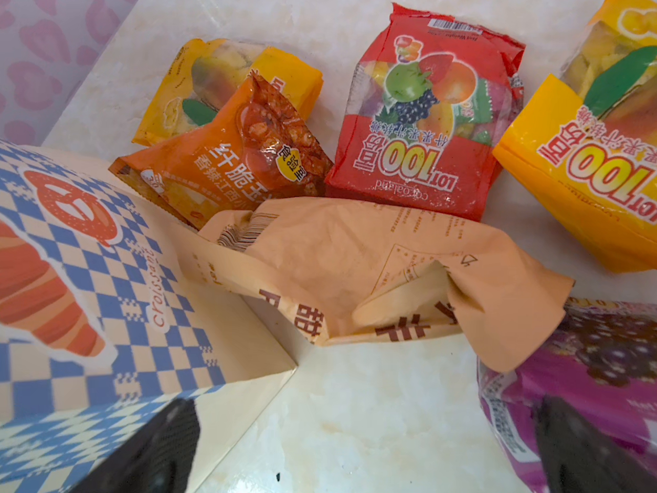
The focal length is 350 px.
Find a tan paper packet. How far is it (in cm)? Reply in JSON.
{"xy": [368, 271], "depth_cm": 20.8}
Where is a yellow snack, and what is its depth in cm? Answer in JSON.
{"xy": [626, 142], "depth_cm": 21.9}
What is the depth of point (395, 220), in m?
0.245
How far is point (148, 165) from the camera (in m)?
0.258
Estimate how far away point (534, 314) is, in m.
0.146
